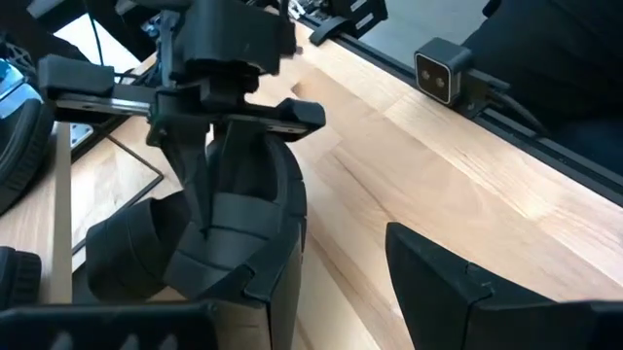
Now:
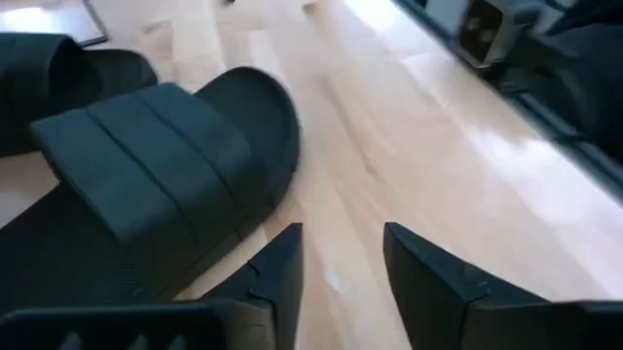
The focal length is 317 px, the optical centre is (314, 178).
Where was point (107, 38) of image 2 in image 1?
[162, 177]
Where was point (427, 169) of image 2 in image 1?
[435, 204]
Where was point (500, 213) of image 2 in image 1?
[497, 221]
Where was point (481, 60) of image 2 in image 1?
[445, 100]
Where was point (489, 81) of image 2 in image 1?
[455, 109]
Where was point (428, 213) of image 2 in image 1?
[447, 240]
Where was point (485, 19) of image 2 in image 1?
[433, 70]
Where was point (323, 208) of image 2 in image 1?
[375, 262]
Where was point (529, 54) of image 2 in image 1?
[476, 87]
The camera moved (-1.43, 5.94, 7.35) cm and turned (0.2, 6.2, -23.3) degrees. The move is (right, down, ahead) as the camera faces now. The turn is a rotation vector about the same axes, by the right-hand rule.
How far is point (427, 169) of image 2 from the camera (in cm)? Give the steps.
Same point in image 1: (435, 204)
Lens distortion: small
Corrected for the turn = (435, 204) rotated by (-0.2, -6.2, 23.3) degrees = (379, 242)
Shift in y = 242 − 169 = 73 px
Pixels from centre = 242 − 178 = 64 px
Depth = (focal length × move down − pixels from centre × move ahead) ÷ shift = (317 × 5.94 − 64 × 7.35) ÷ 73 = (1882.98 − 470.4) ÷ 73 = 1412.58 ÷ 73 = 19.4 cm
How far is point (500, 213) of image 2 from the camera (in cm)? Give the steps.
Same point in image 1: (497, 221)
Lens distortion: small
Corrected for the turn = (497, 221) rotated by (-0.2, -6.2, 23.3) degrees = (425, 279)
Shift in x = 425 − 500 = -75 px
Pixels from centre = 425 − 314 = 111 px
Depth = (focal length × move right − pixels from centre × move ahead) ÷ shift = (317 × (-1.43) − 111 × 7.35) ÷ (-75) = (-453.31 − 815.85) ÷ (-75) = -1269.16 ÷ (-75) = 16.9 cm
